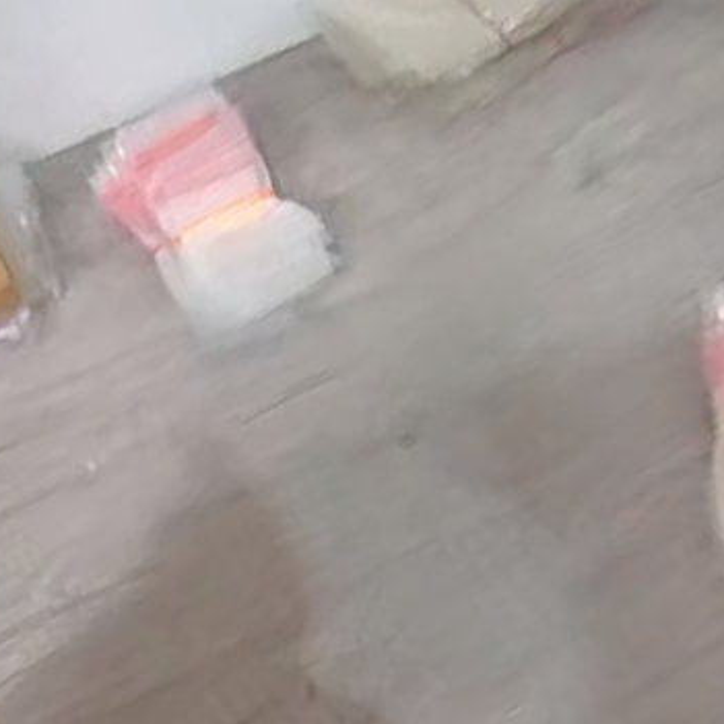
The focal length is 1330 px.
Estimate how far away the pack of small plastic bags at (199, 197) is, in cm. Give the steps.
Endpoints: (137, 119), (280, 308)
True span ≈ 12.6 cm
Span in pixels = sqrt((280 - 137)^2 + (308 - 119)^2) = 237 px
Distance from the camera = focal length * true span / span in pixels = 1330 * 12.6 / 237 = 70.7 cm
